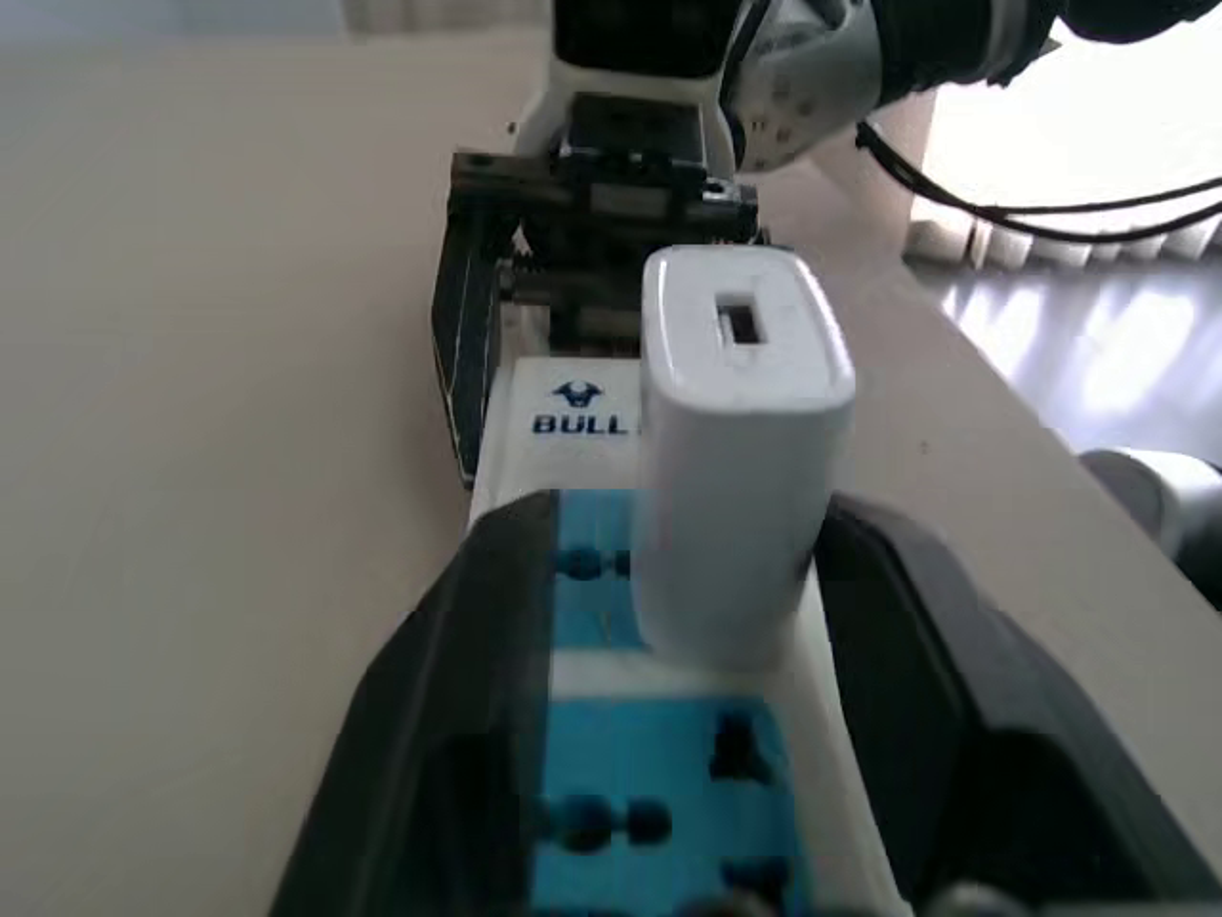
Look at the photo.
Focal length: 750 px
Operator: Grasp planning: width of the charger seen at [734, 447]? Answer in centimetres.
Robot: Probably around 2 cm.
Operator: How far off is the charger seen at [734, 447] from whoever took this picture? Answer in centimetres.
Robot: 8 cm or so.
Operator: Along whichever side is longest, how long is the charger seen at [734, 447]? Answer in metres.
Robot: It comes to about 0.06 m.
